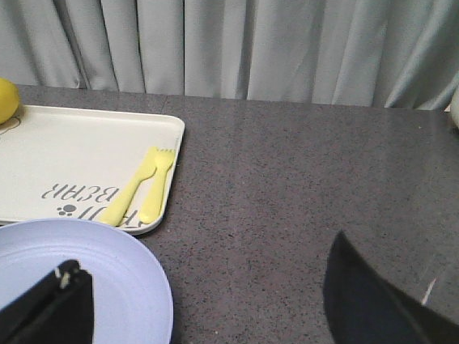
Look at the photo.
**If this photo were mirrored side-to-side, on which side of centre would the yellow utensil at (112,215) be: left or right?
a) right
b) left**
a

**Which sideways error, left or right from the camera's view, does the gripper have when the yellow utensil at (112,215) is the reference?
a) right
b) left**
a

